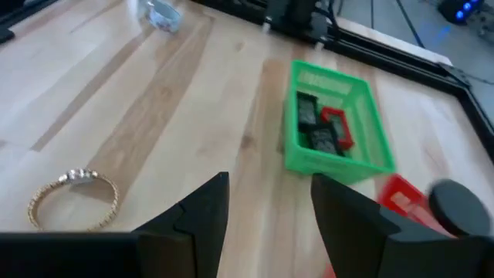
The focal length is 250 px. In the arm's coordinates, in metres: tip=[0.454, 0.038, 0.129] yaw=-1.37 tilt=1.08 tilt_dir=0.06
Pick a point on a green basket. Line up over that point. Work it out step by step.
Green basket: pixel (333, 127)
Where the gripper would land: (218, 265)
Gap right in the image ~ 0.125 m
Gap up in the image ~ 0.158 m
Image right, in the arm's axes = (cos(yaw), sin(yaw)) = (cos(-1.37), sin(-1.37)) = (0.199, -0.980)
Image up, in the arm's axes = (-sin(yaw), cos(yaw)) = (0.980, 0.199)
Move = gap right * image right + gap up * image up = 0.125 * (0.199, -0.980) + 0.158 * (0.980, 0.199) = (0.180, -0.091) m
Goal = tip + move = (0.454, 0.038) + (0.180, -0.091) = (0.634, -0.053) m
Distance to move = sqrt(0.180**2 + (-0.091)**2) = 0.202 m
Lined up to begin with (within 0.02 m)? 0.202 >= 0.02, so no
